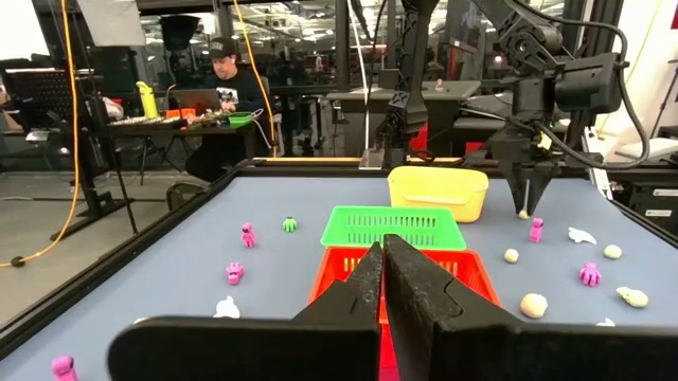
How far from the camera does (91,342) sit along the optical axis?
1.058ft

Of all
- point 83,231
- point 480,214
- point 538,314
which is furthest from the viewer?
point 83,231

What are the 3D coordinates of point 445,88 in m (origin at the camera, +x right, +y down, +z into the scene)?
(0.362, -0.371, 1.199)

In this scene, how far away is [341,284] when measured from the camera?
7.2cm

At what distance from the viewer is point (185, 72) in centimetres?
351.0

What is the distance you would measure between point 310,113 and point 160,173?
5.775 ft

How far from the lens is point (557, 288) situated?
1.234ft

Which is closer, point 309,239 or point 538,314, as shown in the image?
point 538,314

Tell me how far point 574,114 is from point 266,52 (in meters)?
3.214

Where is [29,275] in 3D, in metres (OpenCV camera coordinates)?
(-1.865, 0.486, 2.024)

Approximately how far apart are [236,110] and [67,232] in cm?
156.8

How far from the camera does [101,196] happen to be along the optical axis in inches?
114.50

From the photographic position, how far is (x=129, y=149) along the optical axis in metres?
3.556

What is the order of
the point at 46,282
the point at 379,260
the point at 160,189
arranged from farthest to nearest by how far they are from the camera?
1. the point at 160,189
2. the point at 46,282
3. the point at 379,260

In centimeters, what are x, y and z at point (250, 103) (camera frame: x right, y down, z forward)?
(-66.6, -66.2, 249.1)

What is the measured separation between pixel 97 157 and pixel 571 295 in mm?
3212

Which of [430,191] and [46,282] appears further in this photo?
[46,282]

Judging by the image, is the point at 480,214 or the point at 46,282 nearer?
the point at 480,214

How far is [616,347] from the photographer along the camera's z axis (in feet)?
0.113

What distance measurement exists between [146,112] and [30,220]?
1.500m

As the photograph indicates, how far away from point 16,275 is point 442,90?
258.3cm

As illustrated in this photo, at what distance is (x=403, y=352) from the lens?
0.261 ft

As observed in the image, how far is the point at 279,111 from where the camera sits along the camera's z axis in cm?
328.1
